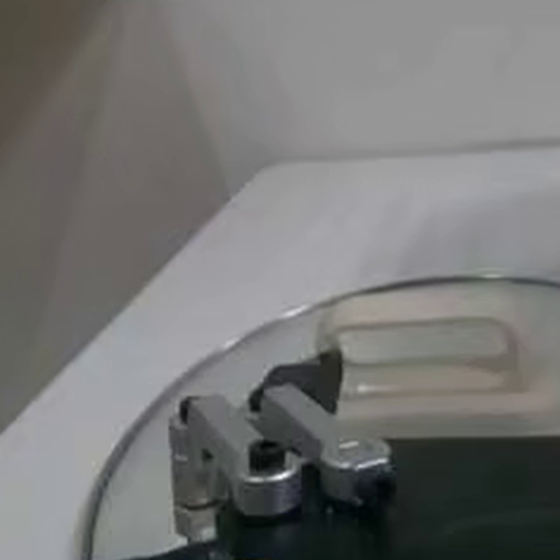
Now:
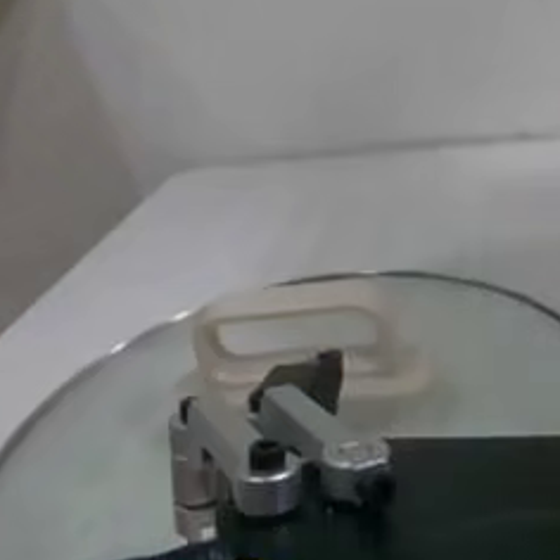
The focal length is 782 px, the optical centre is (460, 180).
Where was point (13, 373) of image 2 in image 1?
[120, 368]
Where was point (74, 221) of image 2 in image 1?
[164, 213]
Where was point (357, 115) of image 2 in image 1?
[449, 111]
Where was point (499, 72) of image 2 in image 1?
out of view
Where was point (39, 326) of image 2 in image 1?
[142, 320]
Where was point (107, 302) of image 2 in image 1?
[208, 298]
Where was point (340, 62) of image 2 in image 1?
[434, 58]
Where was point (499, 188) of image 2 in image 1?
out of view
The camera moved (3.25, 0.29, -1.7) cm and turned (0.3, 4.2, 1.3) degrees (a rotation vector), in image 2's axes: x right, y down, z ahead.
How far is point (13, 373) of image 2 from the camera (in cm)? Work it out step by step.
Match in image 1: (120, 368)
Lens distortion: too large to triangulate
Estimated depth ~ 42.9 cm
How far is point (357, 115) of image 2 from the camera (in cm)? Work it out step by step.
Match in image 1: (449, 111)
Lens distortion: small
Without the rotation = (449, 111) rotated by (-0.3, -4.2, -1.3) degrees = (390, 116)
Shift in x = 390 - 357 = 33 px
Pixels from centre = 390 - 460 = -70 px
Depth = (focal length * move right - pixels from centre * move ahead) / shift = (782 * 3.25 - (-70) * (-1.7)) / 33 = (2541.5 - 119) / 33 = 2422.5 / 33 = 73.4 cm
